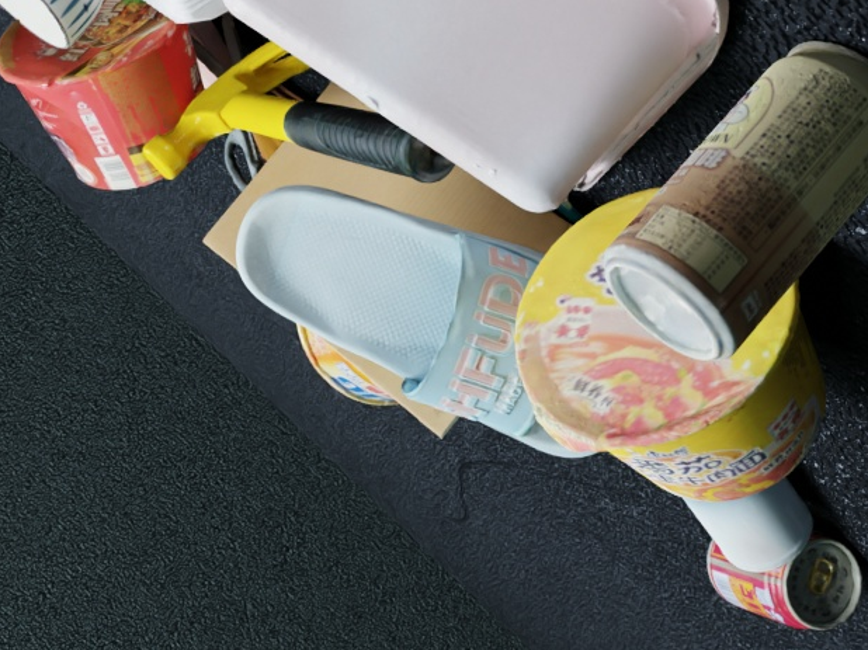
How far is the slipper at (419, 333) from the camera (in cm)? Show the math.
Opposite edges: (247, 211), (586, 455)
Real size across the line of sight ≈ 23.3 cm
Apparent size = sqrt((586 - 247)^2 + (455 - 211)^2) = 418 px
Focal length ≈ 1290 px
Distance = focal length * real size / apparent size = 1290 * 23.3 / 418 = 71.9 cm
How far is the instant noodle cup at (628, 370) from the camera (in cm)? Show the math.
Opposite edges: (535, 269), (808, 449)
Real size across the line of sight ≈ 16.1 cm
Apparent size = sqrt((808 - 535)^2 + (449 - 269)^2) = 327 px
Distance = focal length * real size / apparent size = 1290 * 16.1 / 327 = 63.5 cm
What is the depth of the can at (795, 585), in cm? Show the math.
Opposite edges: (710, 582), (861, 575)
Real size across the line of sight ≈ 10.5 cm
Apparent size = sqrt((861 - 710)^2 + (582 - 575)^2) = 151 px
Distance = focal length * real size / apparent size = 1290 * 10.5 / 151 = 89.7 cm
